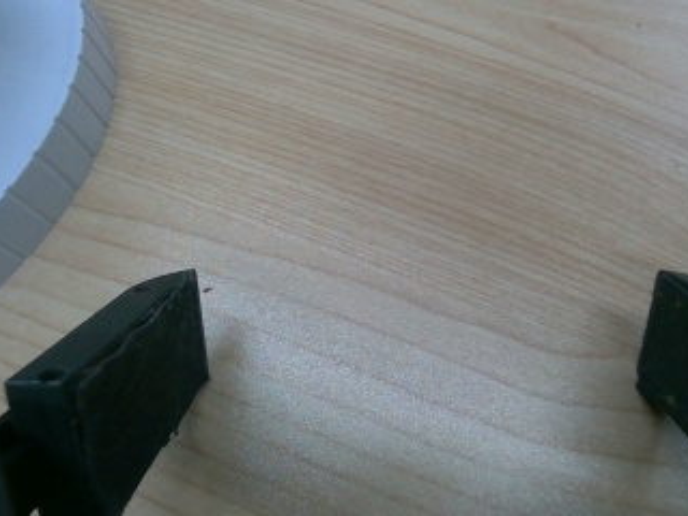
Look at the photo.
Q1. Along the viewing direction, how far away is point (411, 222)? Give it in inches.
A1. 4.4 inches

Q2. Along the viewing direction, how far away is point (304, 179)? Give it in inches.
A2. 4.7 inches

Q3. Along the viewing direction, how far away is point (540, 192)? Give it in inches.
A3. 4.4 inches

Q4. Along the viewing direction, how far away is point (59, 76)? Give it in inches.
A4. 4.8 inches

